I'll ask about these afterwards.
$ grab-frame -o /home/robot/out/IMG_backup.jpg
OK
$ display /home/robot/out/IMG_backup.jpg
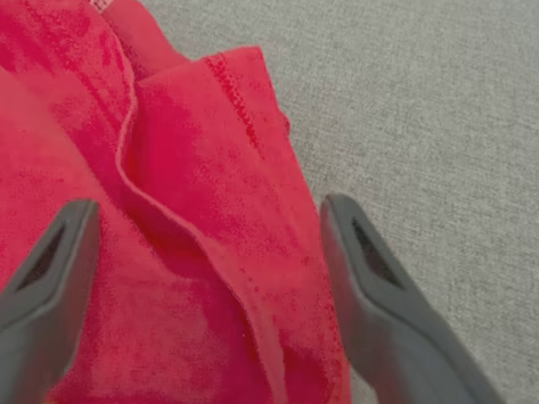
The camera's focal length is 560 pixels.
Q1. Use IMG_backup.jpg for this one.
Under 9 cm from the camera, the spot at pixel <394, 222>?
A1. no

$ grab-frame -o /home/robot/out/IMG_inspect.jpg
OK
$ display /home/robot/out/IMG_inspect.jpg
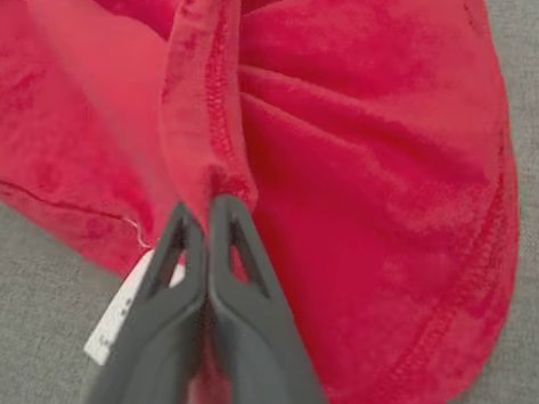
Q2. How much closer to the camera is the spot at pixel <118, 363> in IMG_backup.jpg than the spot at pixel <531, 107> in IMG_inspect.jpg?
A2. 8.6 cm

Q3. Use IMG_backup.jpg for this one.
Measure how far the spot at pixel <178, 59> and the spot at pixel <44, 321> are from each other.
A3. approx. 12.2 cm

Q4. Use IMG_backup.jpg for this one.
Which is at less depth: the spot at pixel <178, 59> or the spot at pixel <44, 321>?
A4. the spot at pixel <44, 321>

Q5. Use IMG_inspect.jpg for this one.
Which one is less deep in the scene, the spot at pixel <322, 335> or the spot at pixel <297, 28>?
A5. the spot at pixel <322, 335>

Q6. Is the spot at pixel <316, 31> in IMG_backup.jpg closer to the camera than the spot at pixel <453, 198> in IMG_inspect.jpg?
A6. no

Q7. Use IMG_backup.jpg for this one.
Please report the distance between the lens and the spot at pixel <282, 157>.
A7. approx. 15.6 cm

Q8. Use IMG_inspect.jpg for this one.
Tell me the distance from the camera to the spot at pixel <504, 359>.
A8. approx. 14.8 cm

